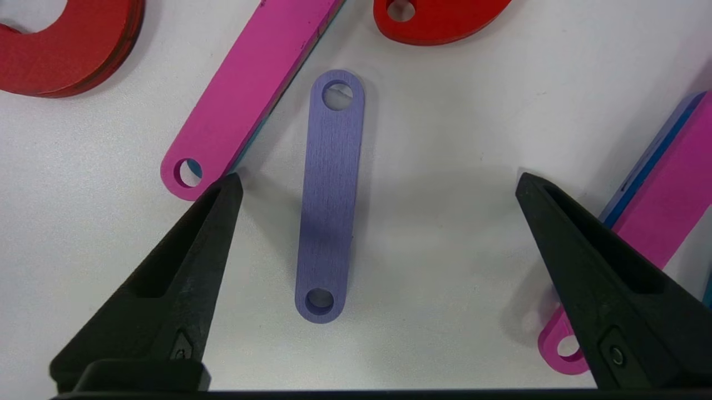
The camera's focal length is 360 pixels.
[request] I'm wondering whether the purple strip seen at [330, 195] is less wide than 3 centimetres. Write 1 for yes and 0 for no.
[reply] 1
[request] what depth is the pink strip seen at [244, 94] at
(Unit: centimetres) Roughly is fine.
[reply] 12
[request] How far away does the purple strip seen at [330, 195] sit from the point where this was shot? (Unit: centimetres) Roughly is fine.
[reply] 12
